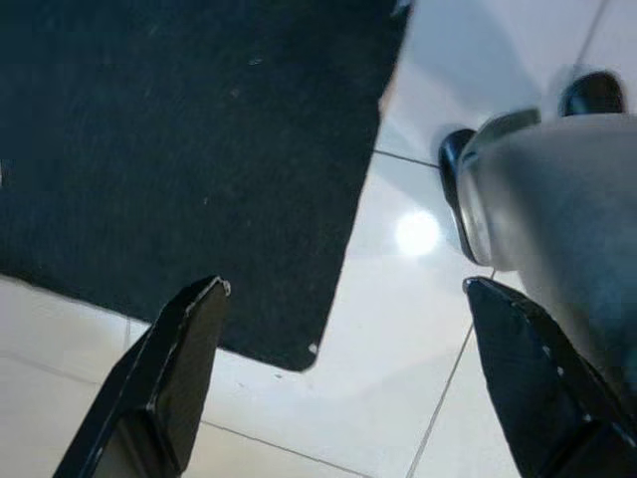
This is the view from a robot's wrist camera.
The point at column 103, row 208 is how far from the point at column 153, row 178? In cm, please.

approximately 9.4 centimeters

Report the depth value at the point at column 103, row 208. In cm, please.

approximately 58.3 centimeters

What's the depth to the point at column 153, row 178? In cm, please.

approximately 56.4 centimeters

